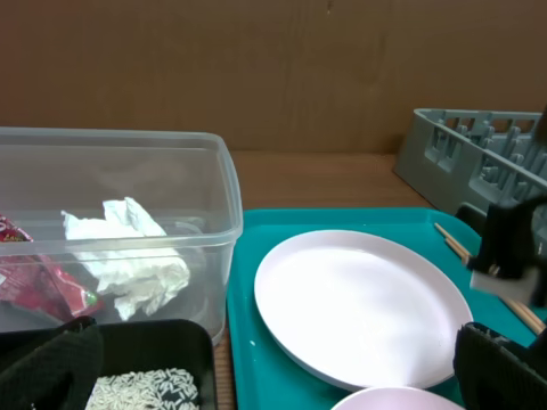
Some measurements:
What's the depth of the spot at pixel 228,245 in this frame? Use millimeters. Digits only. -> 240
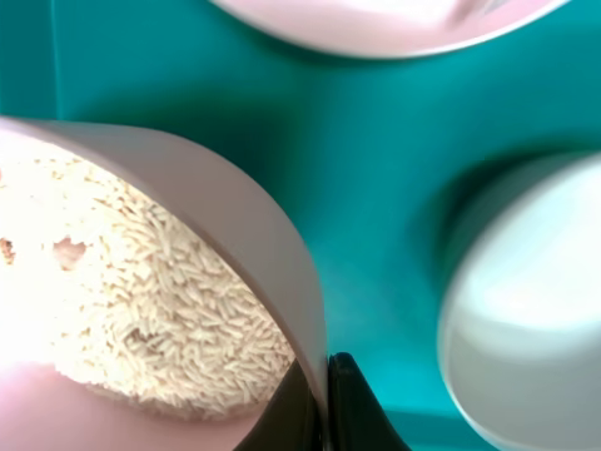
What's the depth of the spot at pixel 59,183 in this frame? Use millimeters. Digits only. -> 114
